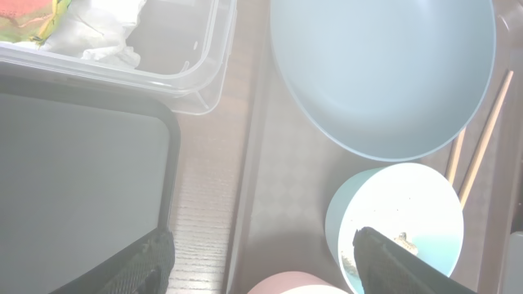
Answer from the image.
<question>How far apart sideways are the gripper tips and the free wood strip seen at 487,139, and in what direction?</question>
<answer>24.3cm right</answer>
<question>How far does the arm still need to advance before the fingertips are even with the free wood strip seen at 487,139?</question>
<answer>18.9cm</answer>
